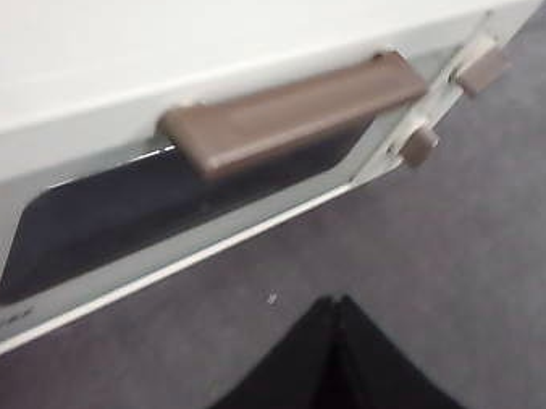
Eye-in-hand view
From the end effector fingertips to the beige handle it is seventeen centimetres.
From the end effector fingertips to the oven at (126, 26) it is sixteen centimetres.
